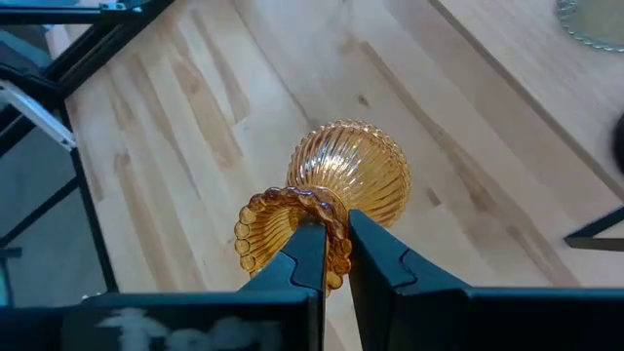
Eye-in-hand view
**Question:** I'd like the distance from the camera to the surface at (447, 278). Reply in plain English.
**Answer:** The depth is 2.5 inches.

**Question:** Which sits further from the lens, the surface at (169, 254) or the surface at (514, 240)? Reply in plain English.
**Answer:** That would be the surface at (169, 254).

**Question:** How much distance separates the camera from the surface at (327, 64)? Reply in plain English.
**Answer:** Close to 16.8 inches.

